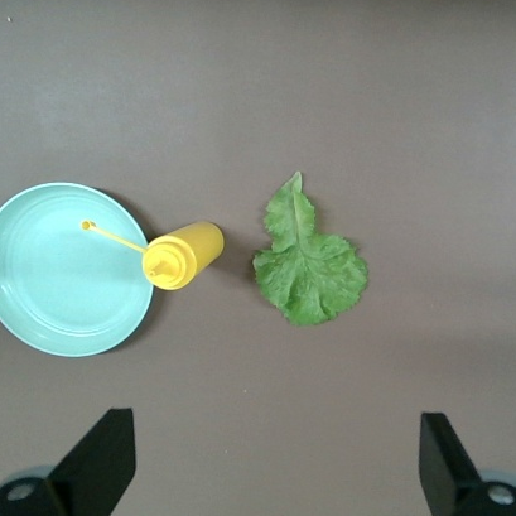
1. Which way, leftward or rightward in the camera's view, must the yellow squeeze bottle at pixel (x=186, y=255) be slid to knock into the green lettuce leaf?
rightward
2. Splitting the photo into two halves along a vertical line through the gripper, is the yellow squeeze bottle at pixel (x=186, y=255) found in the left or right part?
left
